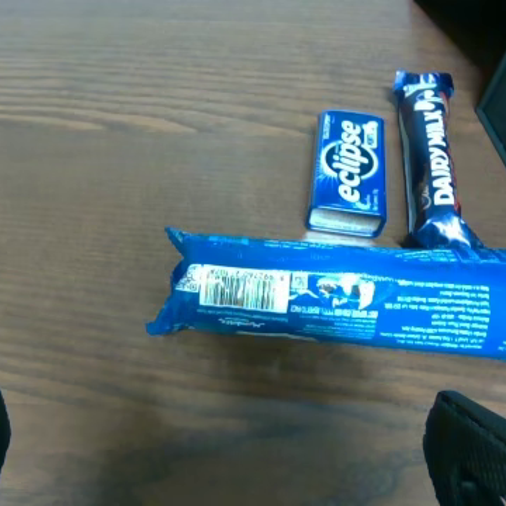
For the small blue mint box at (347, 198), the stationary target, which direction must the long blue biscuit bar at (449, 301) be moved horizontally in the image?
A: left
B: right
A
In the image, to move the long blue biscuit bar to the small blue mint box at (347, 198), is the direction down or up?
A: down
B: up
B
